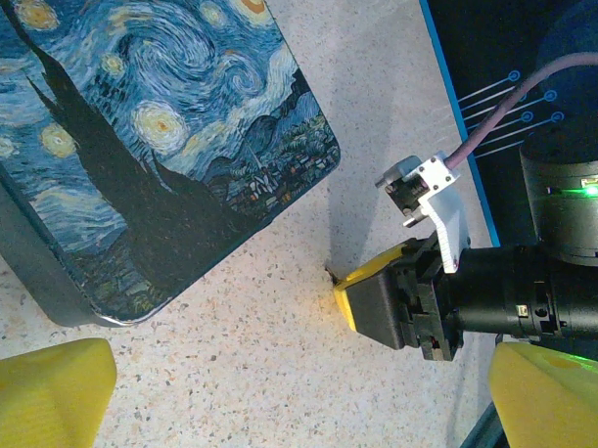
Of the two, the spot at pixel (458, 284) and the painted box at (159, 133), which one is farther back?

The spot at pixel (458, 284).

